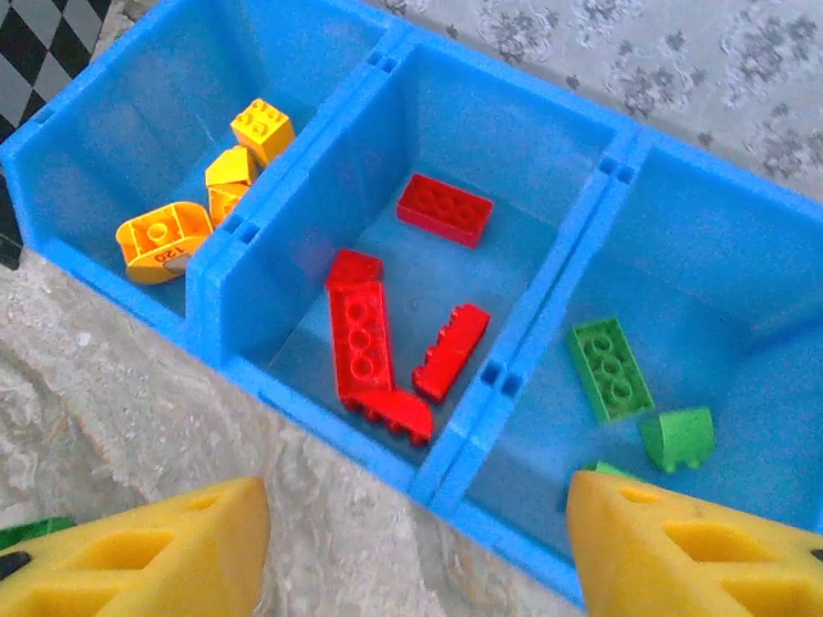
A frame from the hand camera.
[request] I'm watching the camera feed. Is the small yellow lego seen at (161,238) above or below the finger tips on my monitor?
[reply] The small yellow lego seen at (161,238) appears above the finger tips in the picture.
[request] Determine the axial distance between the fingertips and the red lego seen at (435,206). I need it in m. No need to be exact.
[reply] That'd be 0.29 meters.
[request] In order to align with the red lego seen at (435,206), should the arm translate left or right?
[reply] Easy: right.
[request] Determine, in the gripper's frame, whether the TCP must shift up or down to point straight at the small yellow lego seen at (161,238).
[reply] Go down.
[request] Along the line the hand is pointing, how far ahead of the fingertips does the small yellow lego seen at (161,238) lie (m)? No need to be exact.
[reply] 0.26 meters from the fingertips.
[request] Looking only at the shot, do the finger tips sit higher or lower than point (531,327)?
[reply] The finger tips are lower in the shot.
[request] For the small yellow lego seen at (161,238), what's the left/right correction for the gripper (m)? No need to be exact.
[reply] 0.17 meters left, more or less.
